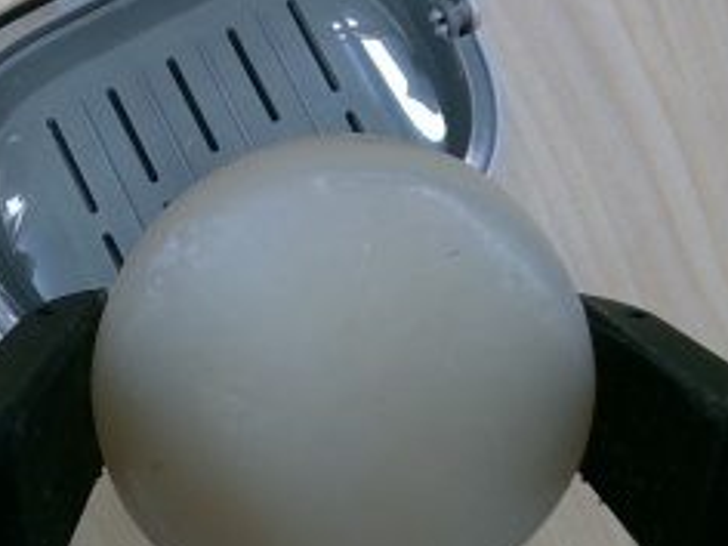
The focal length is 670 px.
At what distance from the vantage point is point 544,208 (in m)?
0.227

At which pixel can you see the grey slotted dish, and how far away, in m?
(81, 109), 0.164 m

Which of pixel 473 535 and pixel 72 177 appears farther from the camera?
pixel 72 177

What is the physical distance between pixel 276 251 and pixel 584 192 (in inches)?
6.88

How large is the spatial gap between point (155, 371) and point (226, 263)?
0.63 inches

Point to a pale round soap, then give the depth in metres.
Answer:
[340,377], 0.078 metres

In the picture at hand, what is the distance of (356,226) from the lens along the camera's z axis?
7.6cm

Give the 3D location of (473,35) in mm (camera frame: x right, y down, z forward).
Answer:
(25, -55, 161)

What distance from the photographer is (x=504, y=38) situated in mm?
213

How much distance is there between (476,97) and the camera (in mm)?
165

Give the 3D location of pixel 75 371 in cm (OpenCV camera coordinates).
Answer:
(-3.5, 1.2, 7.7)

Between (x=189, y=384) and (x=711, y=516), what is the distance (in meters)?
0.058

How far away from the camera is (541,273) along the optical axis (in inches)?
3.25

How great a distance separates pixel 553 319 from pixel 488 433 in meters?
0.016

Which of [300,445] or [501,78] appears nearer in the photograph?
[300,445]

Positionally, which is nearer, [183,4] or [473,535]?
[473,535]

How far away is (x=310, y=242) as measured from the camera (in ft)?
0.249

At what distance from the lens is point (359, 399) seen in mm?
79

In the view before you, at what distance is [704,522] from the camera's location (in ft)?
0.245
